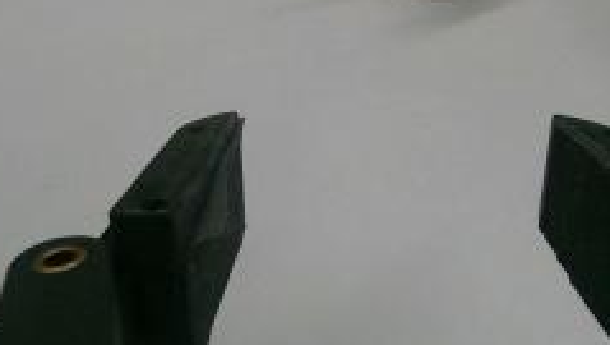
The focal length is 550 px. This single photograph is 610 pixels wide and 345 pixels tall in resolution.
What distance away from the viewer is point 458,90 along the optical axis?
293mm

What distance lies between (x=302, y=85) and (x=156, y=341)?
0.693 feet

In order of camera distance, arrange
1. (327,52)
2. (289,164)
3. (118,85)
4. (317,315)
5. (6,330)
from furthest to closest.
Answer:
1. (327,52)
2. (118,85)
3. (289,164)
4. (317,315)
5. (6,330)

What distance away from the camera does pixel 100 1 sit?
0.307 metres

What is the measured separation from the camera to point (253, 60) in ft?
0.945

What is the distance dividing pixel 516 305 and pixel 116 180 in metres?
0.157

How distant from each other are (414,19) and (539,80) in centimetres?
8.6

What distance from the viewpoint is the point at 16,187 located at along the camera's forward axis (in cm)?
20.9

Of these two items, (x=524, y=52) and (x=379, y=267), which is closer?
(x=379, y=267)

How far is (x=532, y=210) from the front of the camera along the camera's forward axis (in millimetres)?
237

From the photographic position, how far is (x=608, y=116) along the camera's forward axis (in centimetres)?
29.6

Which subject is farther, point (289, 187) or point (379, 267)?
point (289, 187)

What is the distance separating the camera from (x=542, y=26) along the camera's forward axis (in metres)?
0.361

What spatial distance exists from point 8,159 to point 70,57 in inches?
2.77

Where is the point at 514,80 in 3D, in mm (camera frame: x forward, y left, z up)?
(309, -121, 53)

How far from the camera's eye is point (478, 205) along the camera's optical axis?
0.767 ft

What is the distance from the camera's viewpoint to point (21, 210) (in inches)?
7.96

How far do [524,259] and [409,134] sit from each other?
0.257ft

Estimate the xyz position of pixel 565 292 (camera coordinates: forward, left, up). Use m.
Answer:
(0.207, -0.099, -0.045)

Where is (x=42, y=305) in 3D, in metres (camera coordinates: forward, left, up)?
(0.064, 0.029, -0.015)

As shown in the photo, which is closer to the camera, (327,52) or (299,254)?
(299,254)

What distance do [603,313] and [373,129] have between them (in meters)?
0.183

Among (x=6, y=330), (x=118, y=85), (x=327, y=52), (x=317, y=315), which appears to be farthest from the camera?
(x=327, y=52)
